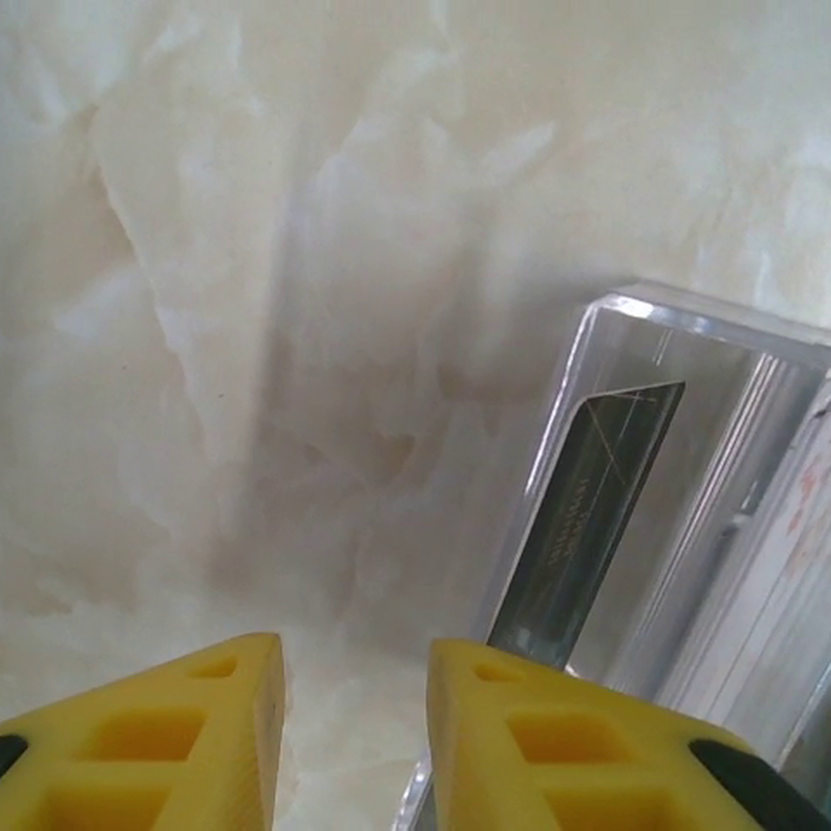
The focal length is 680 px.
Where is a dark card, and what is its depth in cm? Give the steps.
Position in the image: (587, 502)
Edges: (543, 495), (624, 529)
Size in the image = sqrt((624 - 543)**2 + (529 - 495)**2) = 88 px
Physical size ~ 2.0 cm
Distance = focal length * physical size / size in the image = 680 * 2.0 / 88 = 15.5 cm
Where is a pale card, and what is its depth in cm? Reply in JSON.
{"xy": [821, 511], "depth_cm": 14.8}
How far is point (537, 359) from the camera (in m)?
0.146
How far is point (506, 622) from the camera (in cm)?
16.5
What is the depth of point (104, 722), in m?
0.069
